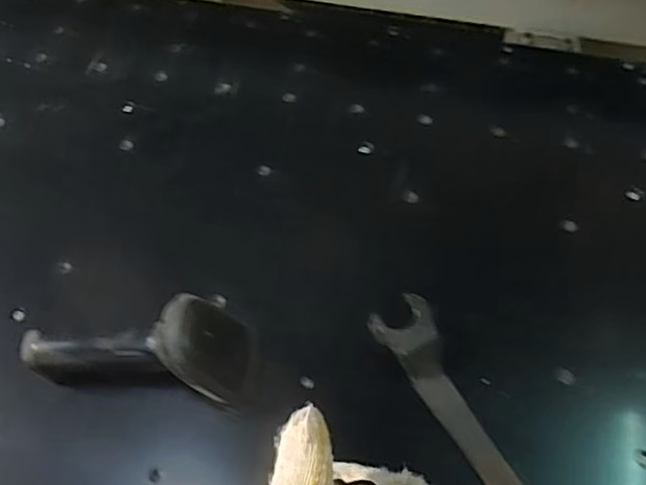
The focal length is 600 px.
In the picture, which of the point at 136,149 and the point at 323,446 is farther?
the point at 136,149

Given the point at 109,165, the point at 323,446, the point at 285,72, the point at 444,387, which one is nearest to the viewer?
the point at 323,446

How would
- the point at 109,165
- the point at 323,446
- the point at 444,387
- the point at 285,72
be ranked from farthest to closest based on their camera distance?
the point at 285,72, the point at 109,165, the point at 444,387, the point at 323,446

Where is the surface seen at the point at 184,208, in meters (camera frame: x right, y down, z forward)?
(-0.130, -0.032, 0.561)

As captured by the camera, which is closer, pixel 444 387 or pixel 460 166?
pixel 444 387

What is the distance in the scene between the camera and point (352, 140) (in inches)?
23.52

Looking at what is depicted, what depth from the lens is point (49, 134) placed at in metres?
0.59

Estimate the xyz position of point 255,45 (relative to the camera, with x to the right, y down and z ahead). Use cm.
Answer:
(-7.5, -21.7, 66.1)

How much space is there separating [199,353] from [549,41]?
80.6 cm

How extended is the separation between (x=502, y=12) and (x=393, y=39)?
0.41m

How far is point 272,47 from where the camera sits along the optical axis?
2.156 feet

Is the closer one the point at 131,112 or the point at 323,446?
the point at 323,446

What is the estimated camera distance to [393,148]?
59.2 centimetres

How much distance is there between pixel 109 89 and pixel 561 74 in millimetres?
478

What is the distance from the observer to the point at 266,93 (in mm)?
625

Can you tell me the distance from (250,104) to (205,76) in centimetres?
6.3

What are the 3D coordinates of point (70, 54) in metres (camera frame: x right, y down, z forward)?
(-0.277, -0.206, 0.652)

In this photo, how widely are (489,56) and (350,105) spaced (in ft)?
0.56

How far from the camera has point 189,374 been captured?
40.8cm

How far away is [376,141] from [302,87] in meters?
0.10

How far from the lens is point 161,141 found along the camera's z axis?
59.3 centimetres

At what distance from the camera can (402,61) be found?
2.144 feet

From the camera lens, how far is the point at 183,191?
1.863 feet
